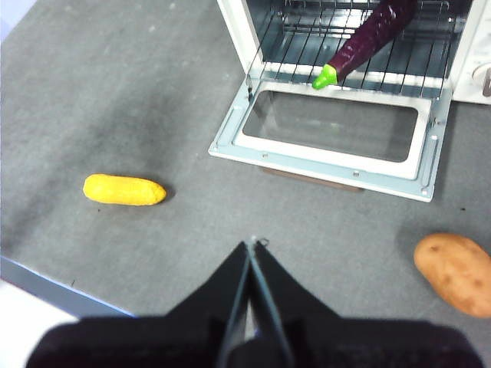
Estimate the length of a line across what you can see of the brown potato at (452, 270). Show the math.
Physical size ≈ 7.2 cm
Endpoints: (452, 234), (452, 305)
Size in pixels = 305 - 234 = 71 px
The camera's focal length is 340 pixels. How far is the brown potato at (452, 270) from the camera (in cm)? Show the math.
Distance from the camera = focal length * physical size / size in pixels = 340 * 7.2 / 71 = 34.5 cm
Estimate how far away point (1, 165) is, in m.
0.648
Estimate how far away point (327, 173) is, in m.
0.432
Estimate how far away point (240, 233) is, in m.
0.474
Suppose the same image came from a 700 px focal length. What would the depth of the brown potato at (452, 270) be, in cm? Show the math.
Distance from the camera = focal length * physical size / size in pixels = 700 * 7.2 / 71 = 71.0 cm
